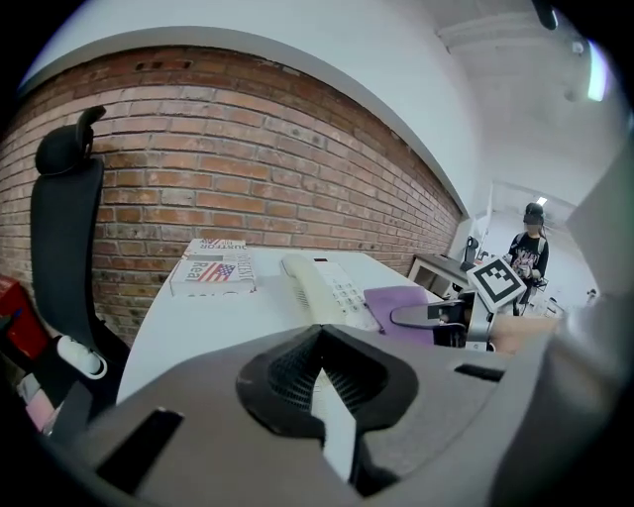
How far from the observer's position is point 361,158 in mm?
622

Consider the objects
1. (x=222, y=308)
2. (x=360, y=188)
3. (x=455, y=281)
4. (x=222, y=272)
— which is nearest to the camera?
(x=222, y=308)

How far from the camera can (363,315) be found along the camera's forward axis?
0.860ft

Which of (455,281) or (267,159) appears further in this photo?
(455,281)

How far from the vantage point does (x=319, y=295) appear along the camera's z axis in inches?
9.19

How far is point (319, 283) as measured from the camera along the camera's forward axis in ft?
0.829

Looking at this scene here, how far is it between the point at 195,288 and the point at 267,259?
0.256 m

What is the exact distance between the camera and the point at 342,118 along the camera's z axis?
50.4 cm

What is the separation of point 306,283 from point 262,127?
52.8cm

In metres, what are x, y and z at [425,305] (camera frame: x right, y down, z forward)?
(0.153, 0.076, 0.181)

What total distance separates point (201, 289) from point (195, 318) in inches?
2.52

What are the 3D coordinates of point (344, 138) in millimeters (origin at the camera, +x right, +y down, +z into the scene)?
(111, -490, 545)

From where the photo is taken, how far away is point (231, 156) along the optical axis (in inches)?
15.63

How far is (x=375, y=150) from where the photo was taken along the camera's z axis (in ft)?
2.096

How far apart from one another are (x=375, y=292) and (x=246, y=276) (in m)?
0.254

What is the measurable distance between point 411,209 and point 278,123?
98.5cm

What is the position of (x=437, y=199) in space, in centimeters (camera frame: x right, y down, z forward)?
(110.2, -49.0, 113.0)

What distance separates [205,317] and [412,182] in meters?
1.207

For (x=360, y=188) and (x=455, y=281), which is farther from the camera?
(x=455, y=281)

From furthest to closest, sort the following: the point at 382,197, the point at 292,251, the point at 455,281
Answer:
1. the point at 455,281
2. the point at 382,197
3. the point at 292,251

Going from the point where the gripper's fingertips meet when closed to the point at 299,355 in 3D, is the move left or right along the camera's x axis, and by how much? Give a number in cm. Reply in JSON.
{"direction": "left", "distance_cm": 1.8}

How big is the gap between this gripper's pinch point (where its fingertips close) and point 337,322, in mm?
110

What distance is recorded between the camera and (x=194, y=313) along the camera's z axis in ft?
0.662

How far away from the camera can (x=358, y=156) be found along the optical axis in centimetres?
61.1

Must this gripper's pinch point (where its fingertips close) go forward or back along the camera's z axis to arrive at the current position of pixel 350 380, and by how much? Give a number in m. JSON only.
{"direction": "back", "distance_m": 0.040}

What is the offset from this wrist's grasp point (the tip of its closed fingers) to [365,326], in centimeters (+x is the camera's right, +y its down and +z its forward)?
(7.4, 7.6, 13.0)

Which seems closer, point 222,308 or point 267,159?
point 222,308
